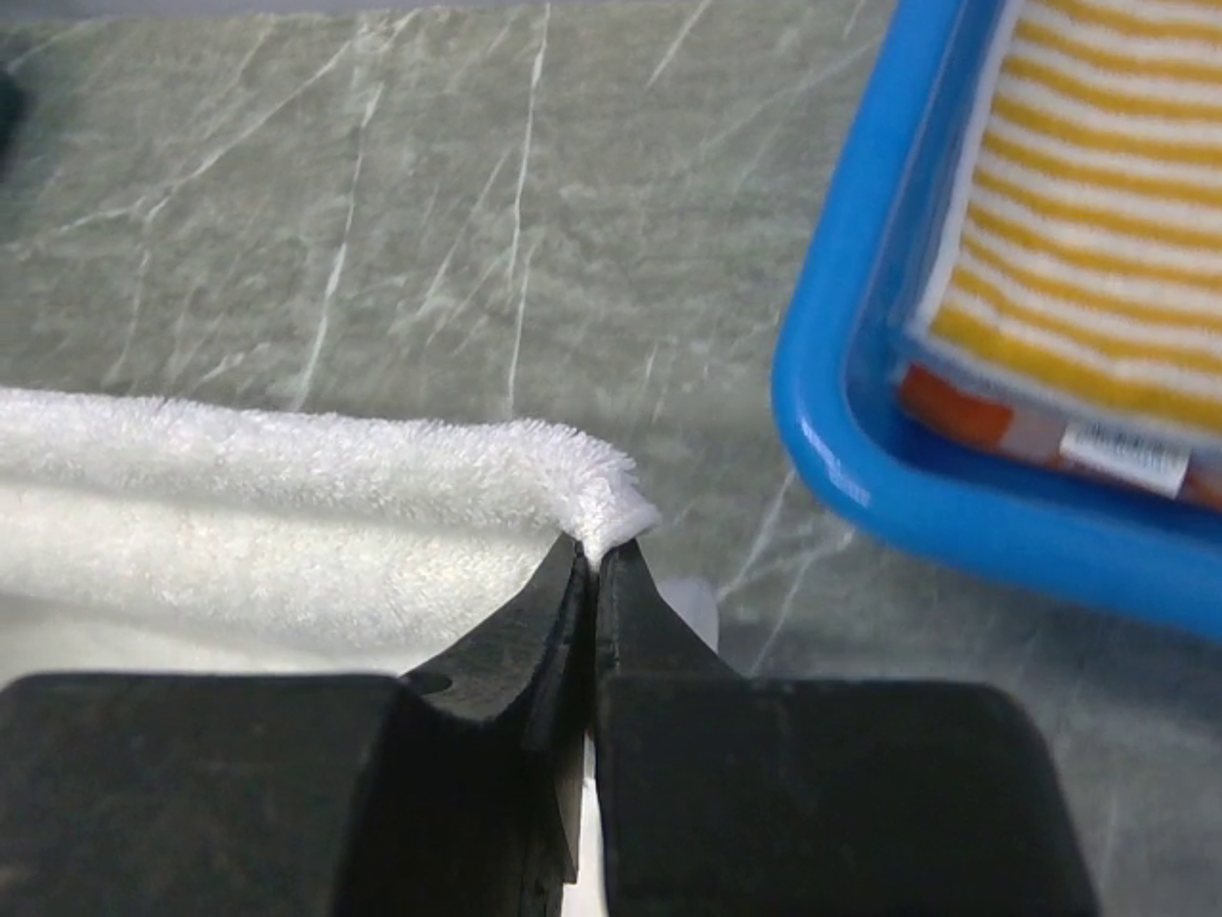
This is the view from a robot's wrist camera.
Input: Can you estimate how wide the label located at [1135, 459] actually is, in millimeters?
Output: 15 mm
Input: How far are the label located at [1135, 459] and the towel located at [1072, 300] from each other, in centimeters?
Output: 5.3 cm
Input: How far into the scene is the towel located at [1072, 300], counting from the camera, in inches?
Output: 9.2 in
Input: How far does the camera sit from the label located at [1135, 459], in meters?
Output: 0.231 m
